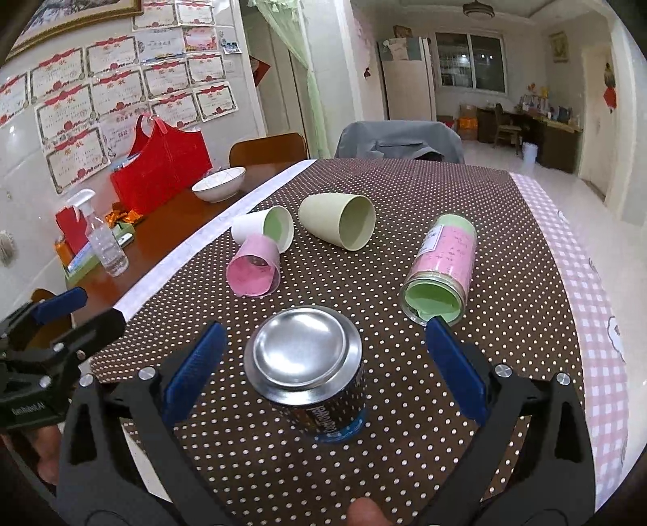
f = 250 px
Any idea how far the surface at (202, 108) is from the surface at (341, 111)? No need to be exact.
57 inches or so.

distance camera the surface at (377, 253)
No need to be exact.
14 inches, roughly.

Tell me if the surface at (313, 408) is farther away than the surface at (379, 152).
no

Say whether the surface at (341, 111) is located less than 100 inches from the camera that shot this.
yes

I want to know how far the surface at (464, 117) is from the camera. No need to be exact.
Somewhere near 141 inches.

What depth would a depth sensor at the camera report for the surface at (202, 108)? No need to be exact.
It's about 42 inches away.

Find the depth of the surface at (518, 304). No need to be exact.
Somewhere near 9 inches.

